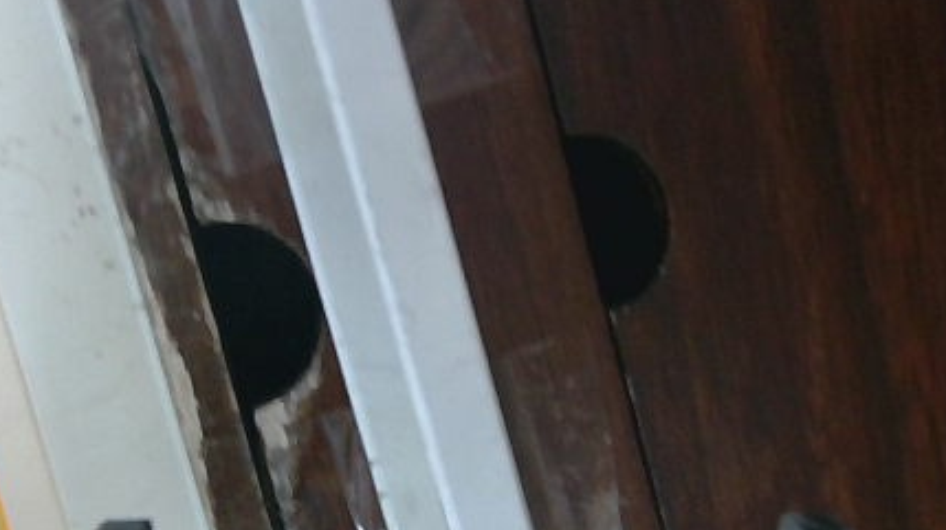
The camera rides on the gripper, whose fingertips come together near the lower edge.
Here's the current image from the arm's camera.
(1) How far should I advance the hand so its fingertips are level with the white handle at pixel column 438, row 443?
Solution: Along the gripper's pointing direction, the white handle at pixel column 438, row 443 lies ahead of the fingertips by 2.5 cm.
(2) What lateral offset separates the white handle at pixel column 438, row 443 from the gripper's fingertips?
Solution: The arm's lateral step to align the jaws with the white handle at pixel column 438, row 443 is 0.3 cm to the left.
